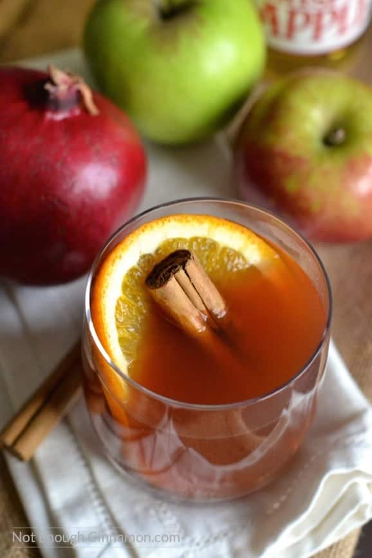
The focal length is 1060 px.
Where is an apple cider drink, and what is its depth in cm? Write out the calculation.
Position in the image: (204, 346)
Edge pixels: (194, 498), (217, 202)
Apparent size = √((217 - 194)² + (498 - 202)²) = 297 px
Physical size ≈ 10.0 cm
Distance = focal length · physical size / apparent size = 1060 · 10.0 / 297 = 35.7 cm
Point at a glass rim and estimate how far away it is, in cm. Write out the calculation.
Position in the image: (196, 405)
Edge pixels: (84, 304), (331, 312)
Apparent size = √((331 - 84)² + (312 - 304)²) = 247 px
Physical size ≈ 7.9 cm
Distance = focal length · physical size / apparent size = 1060 · 7.9 / 247 = 33.9 cm
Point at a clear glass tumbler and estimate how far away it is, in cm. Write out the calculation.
Position in the image: (206, 430)
Edge pixels: (176, 494), (263, 211)
Apparent size = √((263 - 176)² + (494 - 211)²) = 296 px
Physical size ≈ 10.1 cm
Distance = focal length · physical size / apparent size = 1060 · 10.1 / 296 = 36.2 cm
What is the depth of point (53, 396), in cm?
39.5
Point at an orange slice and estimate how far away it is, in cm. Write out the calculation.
Position in the image: (141, 259)
Edge pixels: (96, 330), (237, 224)
Apparent size = √((237 - 96)² + (330 - 224)²) = 176 px
Physical size ≈ 6.0 cm
Distance = focal length · physical size / apparent size = 1060 · 6.0 / 176 = 36.1 cm
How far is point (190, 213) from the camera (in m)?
0.373
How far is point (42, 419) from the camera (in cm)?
38.7
